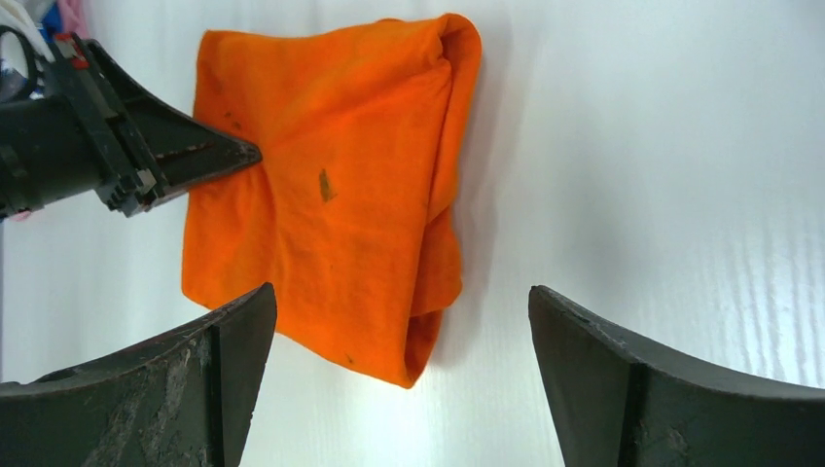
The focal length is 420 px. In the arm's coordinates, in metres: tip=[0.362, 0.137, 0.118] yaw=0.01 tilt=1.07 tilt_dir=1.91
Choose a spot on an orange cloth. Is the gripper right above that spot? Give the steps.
Orange cloth: pixel (325, 223)
Where the gripper would land: (495, 290)
Error right in the image ~ -0.101 m
Error up in the image ~ 0.042 m
Image right, in the arm's axes = (cos(yaw), sin(yaw)) = (cos(0.01), sin(0.01)) = (1.000, 0.010)
Image up, in the arm's axes = (-sin(yaw), cos(yaw)) = (-0.010, 1.000)
Move = error right * image right + error up * image up = -0.101 * (1.000, 0.010) + 0.042 * (-0.010, 1.000) = (-0.101, 0.041) m
Target = tip + move = (0.362, 0.137) + (-0.101, 0.041) = (0.261, 0.178) m
Length of the move = sqrt((-0.101)**2 + 0.041**2) = 0.109 m
Lined up (within 0.02 m)? 0.109 >= 0.02, so no
